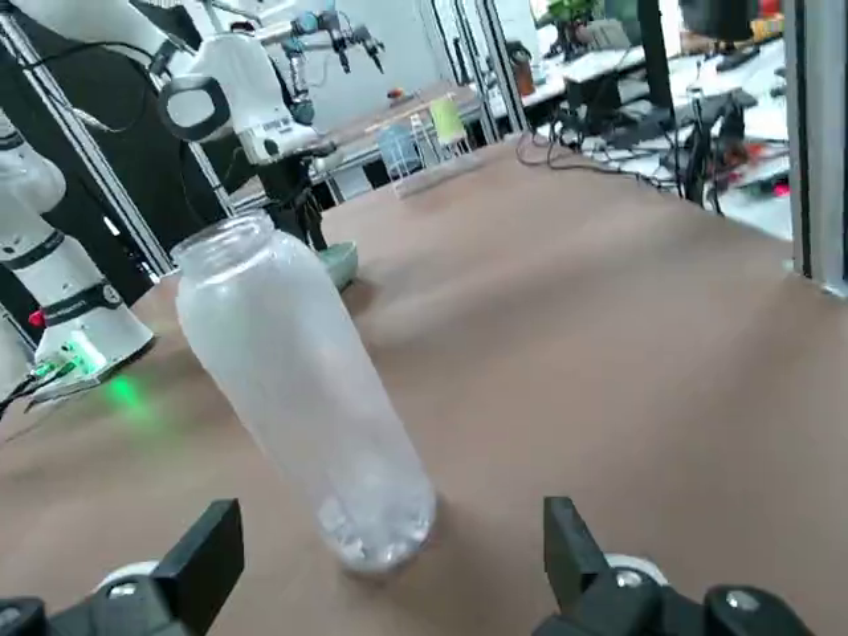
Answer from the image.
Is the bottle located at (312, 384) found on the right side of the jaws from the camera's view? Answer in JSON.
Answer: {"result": false}
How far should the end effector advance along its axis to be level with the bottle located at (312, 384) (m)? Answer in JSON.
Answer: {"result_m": 0.130}
